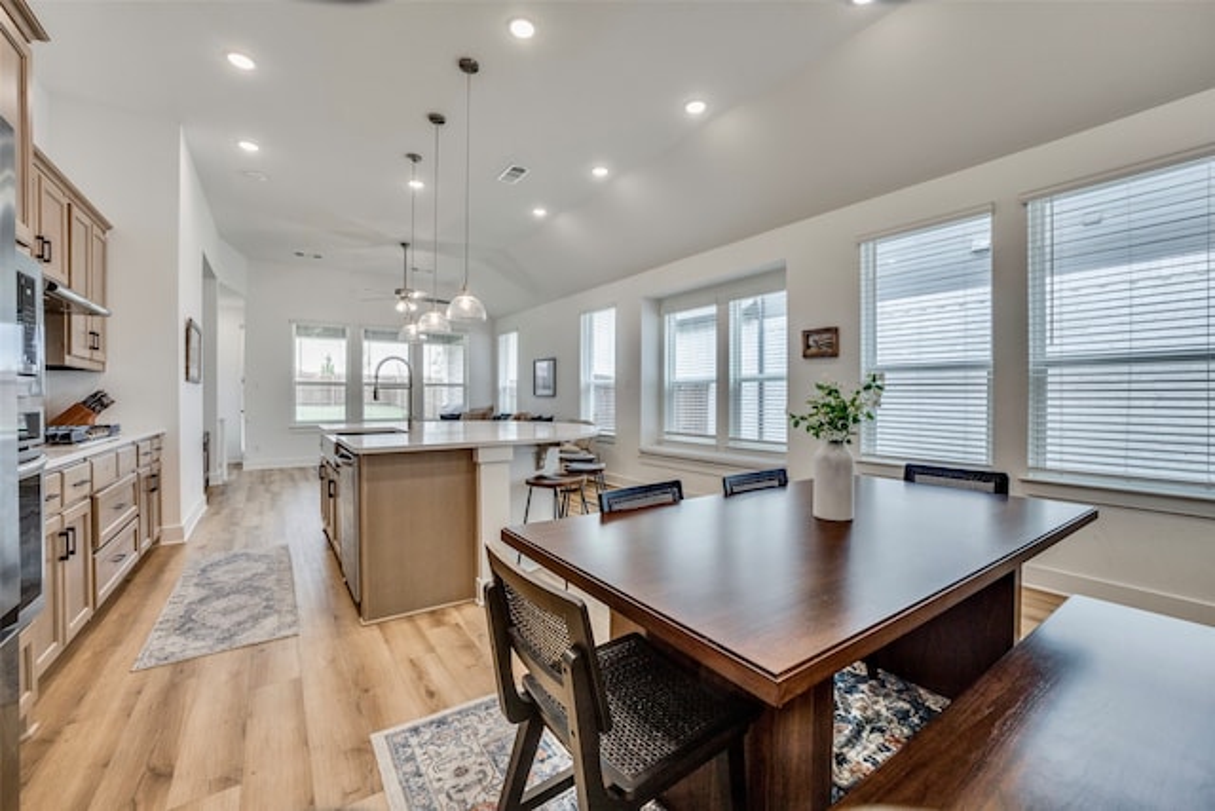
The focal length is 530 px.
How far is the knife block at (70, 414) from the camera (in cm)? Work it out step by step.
Edges: (48, 421), (96, 419)
Real size ≈ 31.0 cm
Apparent size = √((96 − 48)² + (421 − 419)²) = 48 px
Distance = focal length × real size ÷ apparent size = 530 × 31.0 ÷ 48 = 342.3 cm
